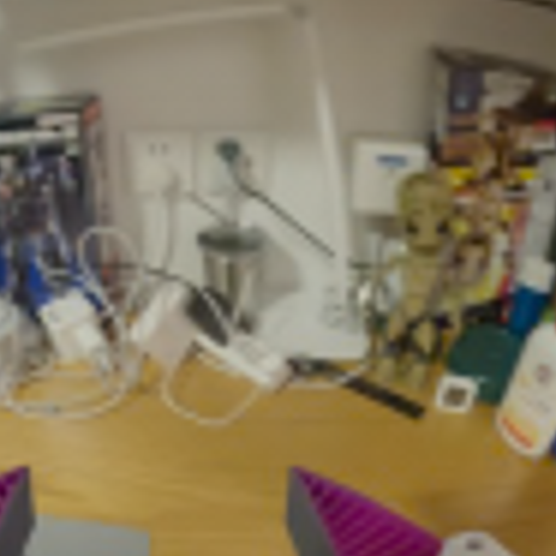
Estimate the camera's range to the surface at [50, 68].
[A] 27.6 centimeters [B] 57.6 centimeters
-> [B]
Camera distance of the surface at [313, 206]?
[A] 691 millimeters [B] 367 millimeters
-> [A]
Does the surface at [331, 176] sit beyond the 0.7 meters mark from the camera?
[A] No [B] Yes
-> [A]
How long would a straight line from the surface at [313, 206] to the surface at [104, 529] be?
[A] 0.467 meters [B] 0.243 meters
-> [A]
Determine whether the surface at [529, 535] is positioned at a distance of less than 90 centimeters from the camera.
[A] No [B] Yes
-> [B]
